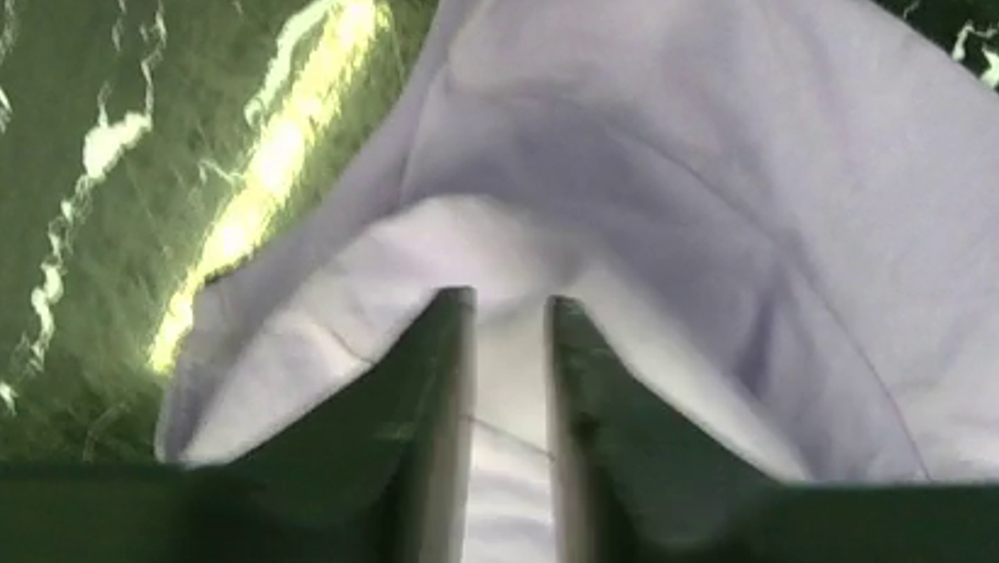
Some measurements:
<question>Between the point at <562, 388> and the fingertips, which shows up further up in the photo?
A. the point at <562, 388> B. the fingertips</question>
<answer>B</answer>
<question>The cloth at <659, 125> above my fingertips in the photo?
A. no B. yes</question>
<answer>B</answer>
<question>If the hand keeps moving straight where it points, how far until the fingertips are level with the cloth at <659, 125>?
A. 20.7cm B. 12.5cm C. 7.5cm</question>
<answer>B</answer>
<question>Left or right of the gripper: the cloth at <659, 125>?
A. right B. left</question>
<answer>A</answer>
